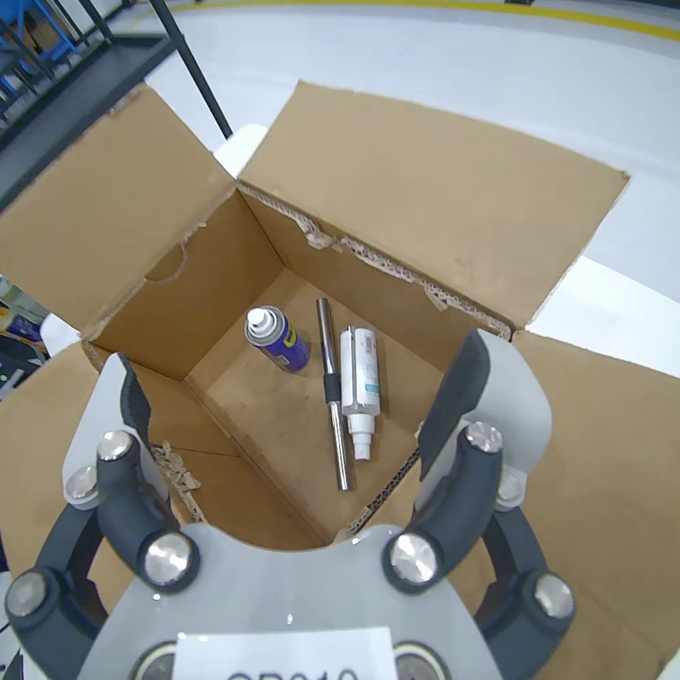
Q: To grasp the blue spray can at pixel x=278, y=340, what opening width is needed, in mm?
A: 39 millimeters wide.
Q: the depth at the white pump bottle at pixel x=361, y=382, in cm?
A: The white pump bottle at pixel x=361, y=382 sits about 33.4 centimeters away.
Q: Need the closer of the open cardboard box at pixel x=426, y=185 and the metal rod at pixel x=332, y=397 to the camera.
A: The open cardboard box.
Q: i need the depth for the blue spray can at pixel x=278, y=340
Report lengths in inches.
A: Looks like 12.7 inches.
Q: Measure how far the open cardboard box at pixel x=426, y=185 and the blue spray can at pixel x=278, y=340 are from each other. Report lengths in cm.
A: The distance is about 18.8 centimeters.
